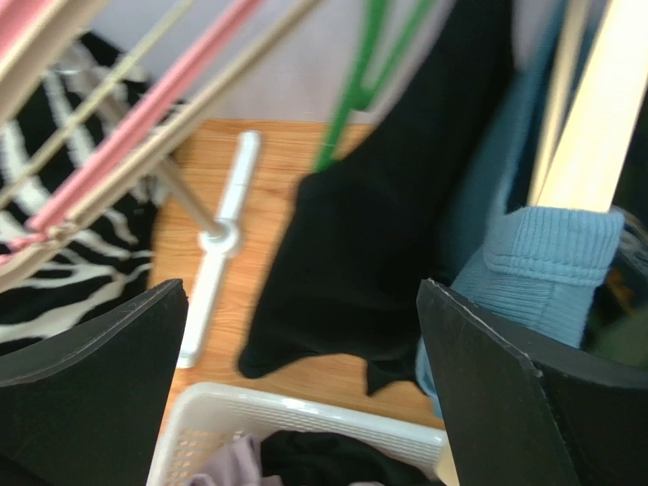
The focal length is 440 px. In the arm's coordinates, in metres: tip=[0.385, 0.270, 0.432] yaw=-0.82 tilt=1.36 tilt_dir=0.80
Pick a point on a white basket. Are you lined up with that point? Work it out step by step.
White basket: pixel (218, 410)
Where the gripper would land if it went straight down: (382, 411)
Gap right in the picture ~ -0.176 m
Gap up in the picture ~ -0.001 m
Picture right, in the arm's axes = (cos(yaw), sin(yaw)) = (cos(-0.82), sin(-0.82)) = (0.682, -0.731)
Picture up, in the arm's axes = (-sin(yaw), cos(yaw)) = (0.731, 0.682)
Move = gap right * picture right + gap up * picture up = -0.176 * (0.682, -0.731) + (-0.001) * (0.731, 0.682) = (-0.121, 0.128) m
Goal = tip + move = (0.385, 0.270) + (-0.121, 0.128) = (0.264, 0.398) m
Distance to move = sqrt((-0.121)**2 + 0.128**2) = 0.176 m
Lined up (within 0.02 m)? 0.176 >= 0.02, so no
